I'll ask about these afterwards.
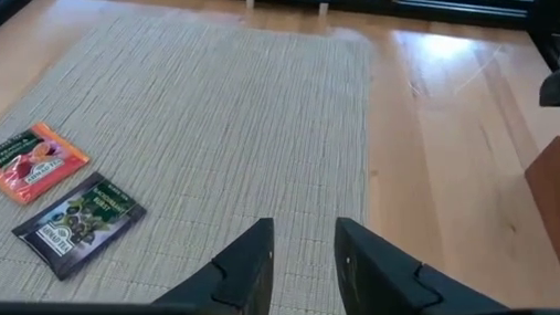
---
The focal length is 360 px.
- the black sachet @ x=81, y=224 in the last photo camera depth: 28 centimetres.
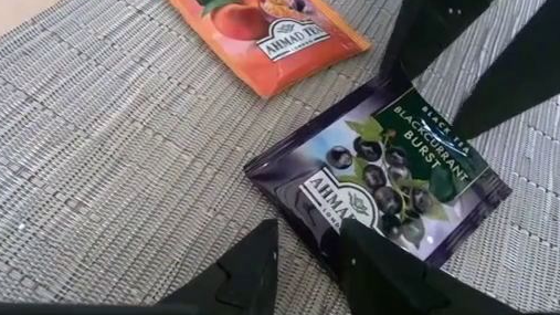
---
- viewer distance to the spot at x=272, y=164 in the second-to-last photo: 34 centimetres.
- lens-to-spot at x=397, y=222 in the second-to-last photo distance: 30 centimetres.
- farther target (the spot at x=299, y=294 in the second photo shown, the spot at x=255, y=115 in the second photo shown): The spot at x=255, y=115 in the second photo shown.
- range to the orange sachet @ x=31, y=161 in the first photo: 32 centimetres.
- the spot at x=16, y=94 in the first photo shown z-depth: 38 centimetres.
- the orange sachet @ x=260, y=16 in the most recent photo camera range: 16 centimetres.
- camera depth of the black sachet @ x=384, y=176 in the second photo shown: 13 centimetres.
